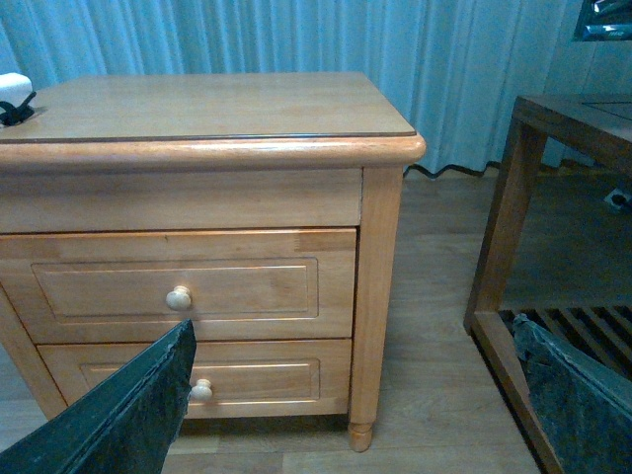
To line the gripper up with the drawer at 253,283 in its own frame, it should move 7 centimeters left and 17 centimeters down.
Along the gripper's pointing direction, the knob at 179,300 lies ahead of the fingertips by 24 centimeters.
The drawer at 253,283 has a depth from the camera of 41 centimeters.
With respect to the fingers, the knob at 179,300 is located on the left.
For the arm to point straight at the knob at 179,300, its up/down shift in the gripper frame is 18 centimeters down.
